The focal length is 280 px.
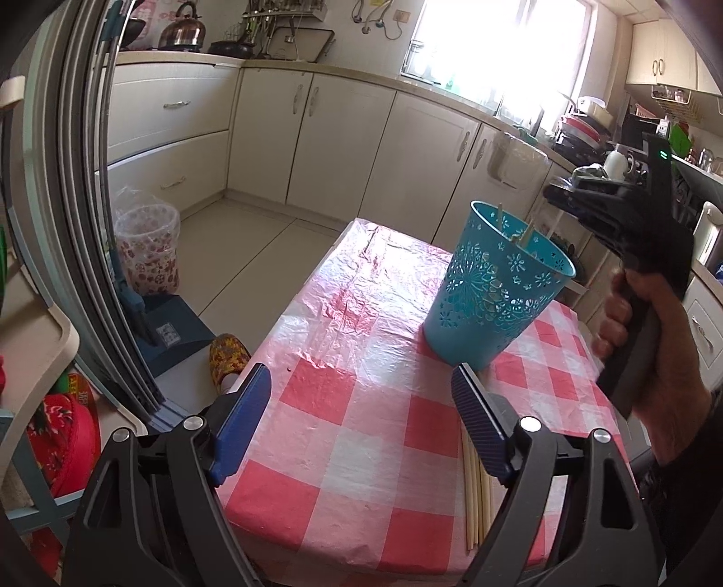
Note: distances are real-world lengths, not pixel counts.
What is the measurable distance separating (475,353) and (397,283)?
155 millimetres

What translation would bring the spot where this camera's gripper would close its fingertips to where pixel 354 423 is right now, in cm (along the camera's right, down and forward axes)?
(-0.4, 7.3, 8.4)

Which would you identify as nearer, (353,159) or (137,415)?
(137,415)

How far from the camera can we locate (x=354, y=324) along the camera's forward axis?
30.6 cm

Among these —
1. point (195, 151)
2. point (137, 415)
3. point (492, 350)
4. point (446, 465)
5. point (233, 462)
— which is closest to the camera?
point (233, 462)

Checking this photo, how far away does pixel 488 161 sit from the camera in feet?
3.29

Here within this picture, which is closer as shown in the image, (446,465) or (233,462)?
(233,462)

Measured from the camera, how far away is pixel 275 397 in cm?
21.1

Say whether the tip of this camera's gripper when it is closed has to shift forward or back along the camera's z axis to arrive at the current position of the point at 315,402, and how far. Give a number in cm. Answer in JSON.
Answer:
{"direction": "forward", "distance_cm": 8.9}

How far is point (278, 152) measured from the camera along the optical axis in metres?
1.17

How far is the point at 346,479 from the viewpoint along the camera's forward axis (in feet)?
0.57

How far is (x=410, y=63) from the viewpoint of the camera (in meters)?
1.23

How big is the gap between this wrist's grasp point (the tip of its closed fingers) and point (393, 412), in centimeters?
13.0

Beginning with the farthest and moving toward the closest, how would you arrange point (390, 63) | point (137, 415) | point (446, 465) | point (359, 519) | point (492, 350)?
point (390, 63)
point (137, 415)
point (492, 350)
point (446, 465)
point (359, 519)

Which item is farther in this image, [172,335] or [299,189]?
[299,189]

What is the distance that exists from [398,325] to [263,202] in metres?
1.27

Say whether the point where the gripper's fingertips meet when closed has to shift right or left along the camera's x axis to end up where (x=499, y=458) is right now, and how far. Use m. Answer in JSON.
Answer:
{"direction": "right", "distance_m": 0.043}

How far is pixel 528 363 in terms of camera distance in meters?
0.34

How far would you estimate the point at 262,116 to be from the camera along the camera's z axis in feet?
3.49

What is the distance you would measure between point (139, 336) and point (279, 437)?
0.52 meters

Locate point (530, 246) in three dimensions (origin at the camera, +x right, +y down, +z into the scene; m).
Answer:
(0.211, -0.059, 0.295)

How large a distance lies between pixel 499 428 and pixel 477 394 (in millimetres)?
19

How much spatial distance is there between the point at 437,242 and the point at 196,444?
1.33m

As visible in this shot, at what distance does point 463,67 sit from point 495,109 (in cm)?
33.1

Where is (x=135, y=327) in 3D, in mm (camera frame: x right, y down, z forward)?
(-487, 72, 458)

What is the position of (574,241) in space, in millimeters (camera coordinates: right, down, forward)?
(1050, -256, 1050)

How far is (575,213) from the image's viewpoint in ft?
0.69
